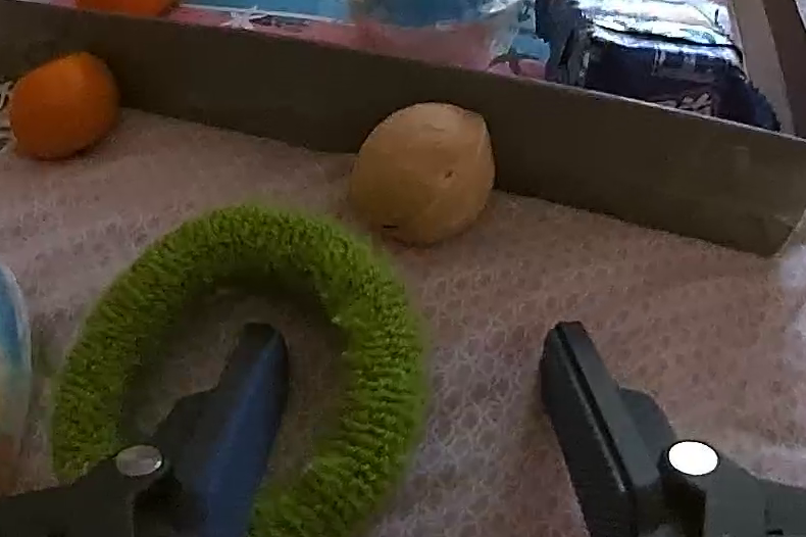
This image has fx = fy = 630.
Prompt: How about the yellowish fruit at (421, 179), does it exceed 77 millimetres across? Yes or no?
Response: No

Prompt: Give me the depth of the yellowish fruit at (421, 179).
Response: 14 centimetres

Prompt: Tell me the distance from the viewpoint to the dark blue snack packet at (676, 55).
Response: 16 centimetres

